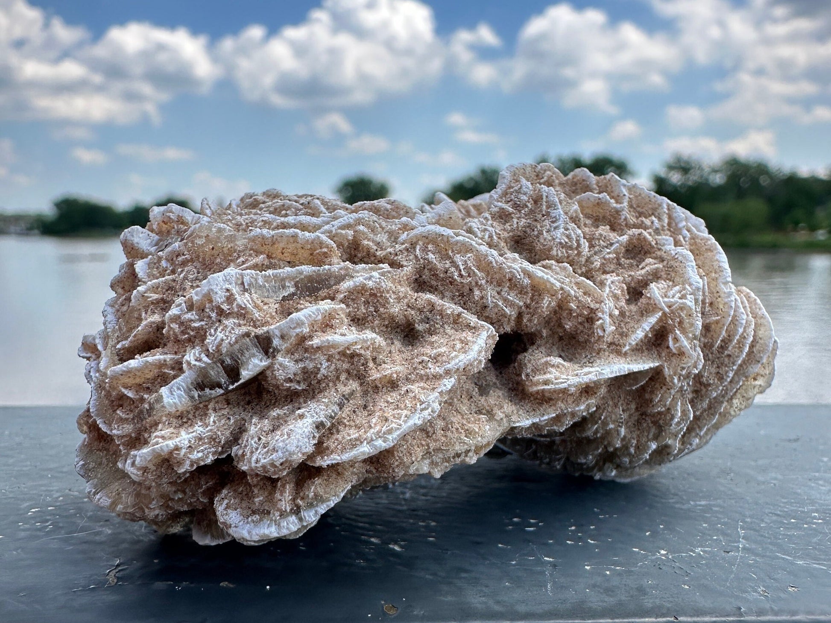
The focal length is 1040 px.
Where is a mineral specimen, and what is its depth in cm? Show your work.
Position in the image: (405, 349)
Edges: (92, 389), (759, 304)
Apparent size = √((759 − 92)² + (389 − 304)²) = 672 px
Real size ≈ 12.0 cm
Depth = focal length × real size / apparent size = 1040 × 12.0 / 672 = 18.6 cm
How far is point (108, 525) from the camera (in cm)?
19.3
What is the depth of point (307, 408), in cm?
17.2
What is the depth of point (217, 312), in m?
0.176
